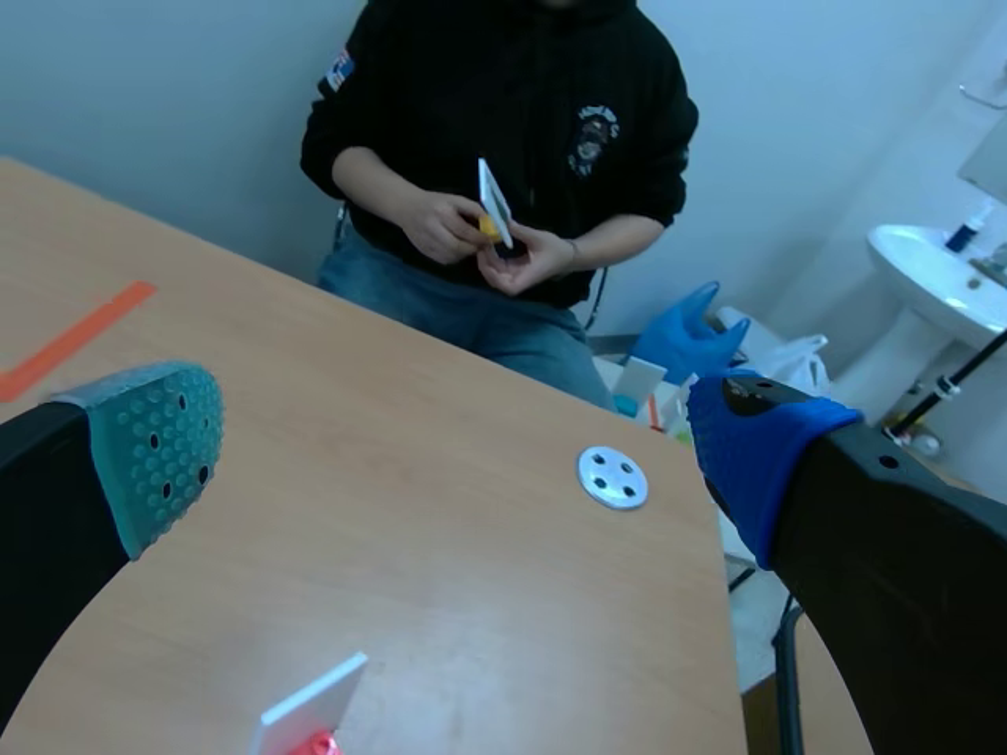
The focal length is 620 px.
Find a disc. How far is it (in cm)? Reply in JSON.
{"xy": [612, 477], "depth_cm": 59.6}
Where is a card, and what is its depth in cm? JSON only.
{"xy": [310, 713], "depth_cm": 29.7}
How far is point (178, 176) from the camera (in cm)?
102.5
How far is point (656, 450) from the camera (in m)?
0.656
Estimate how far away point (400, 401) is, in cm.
57.1
